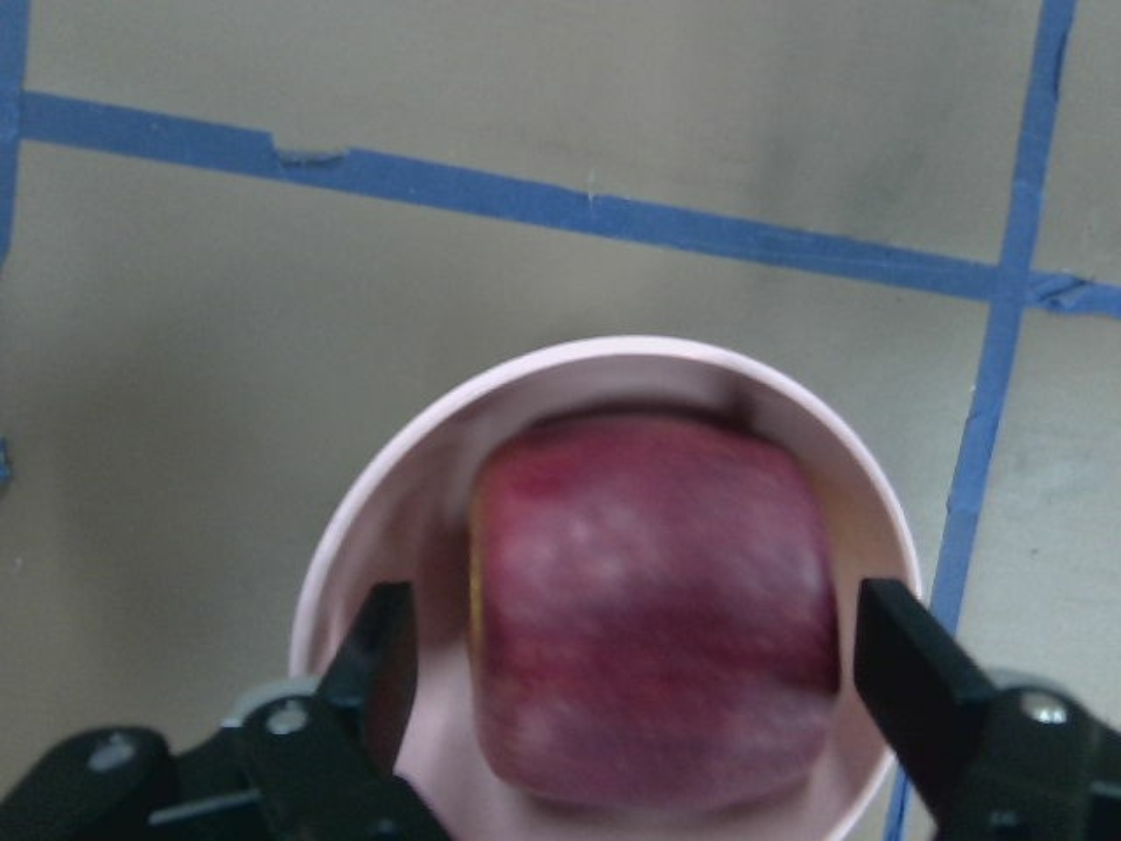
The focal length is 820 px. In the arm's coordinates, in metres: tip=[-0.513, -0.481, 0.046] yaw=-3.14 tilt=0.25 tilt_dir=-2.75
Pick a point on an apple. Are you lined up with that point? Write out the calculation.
Apple: pixel (655, 661)
Going straight down, the gripper lands at: (633, 616)
Error right in the image: about -0.001 m
Error up in the image: about -0.002 m
Image right, in the arm's axes = (cos(yaw), sin(yaw)) = (cos(-3.14), sin(-3.14)) = (-1.000, -0.002)
Image up, in the arm's axes = (-sin(yaw), cos(yaw)) = (0.002, -1.000)
Move = error right * image right + error up * image up = -0.001 * (-1.000, -0.002) + (-0.002) * (0.002, -1.000) = (0.001, 0.002) m
Goal = tip + move = (-0.513, -0.481) + (0.001, 0.002) = (-0.512, -0.479) m
Distance to move = sqrt(0.001^2 + 0.002^2) = 0.002 m
Lined up (within 0.02 m)? 0.002 < 0.02, so yes
